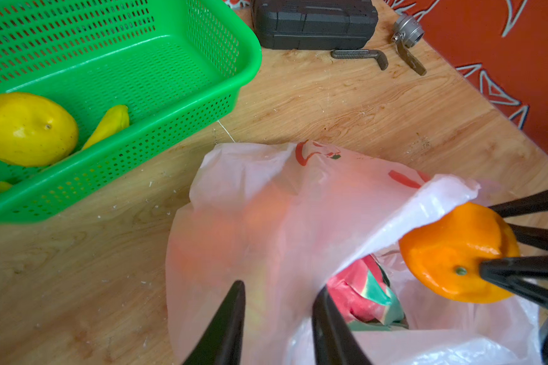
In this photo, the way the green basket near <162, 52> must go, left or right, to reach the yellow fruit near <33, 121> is left.
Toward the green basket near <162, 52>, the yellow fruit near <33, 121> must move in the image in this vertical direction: up.
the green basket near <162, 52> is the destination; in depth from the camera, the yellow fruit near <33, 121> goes farther
